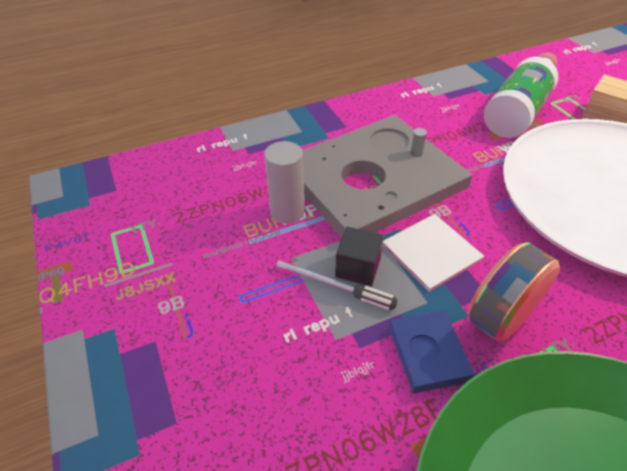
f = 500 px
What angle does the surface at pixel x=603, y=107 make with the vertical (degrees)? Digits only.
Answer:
0
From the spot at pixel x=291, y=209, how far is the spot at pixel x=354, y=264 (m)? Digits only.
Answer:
0.10
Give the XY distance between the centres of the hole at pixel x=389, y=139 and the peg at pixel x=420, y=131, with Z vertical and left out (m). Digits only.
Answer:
0.04
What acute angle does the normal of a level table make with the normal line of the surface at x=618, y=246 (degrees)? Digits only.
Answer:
0
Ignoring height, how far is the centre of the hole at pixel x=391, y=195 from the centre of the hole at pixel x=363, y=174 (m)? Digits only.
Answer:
0.05
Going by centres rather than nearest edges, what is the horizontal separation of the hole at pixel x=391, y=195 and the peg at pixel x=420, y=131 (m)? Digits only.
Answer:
0.08
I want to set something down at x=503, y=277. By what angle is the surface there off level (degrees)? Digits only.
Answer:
33
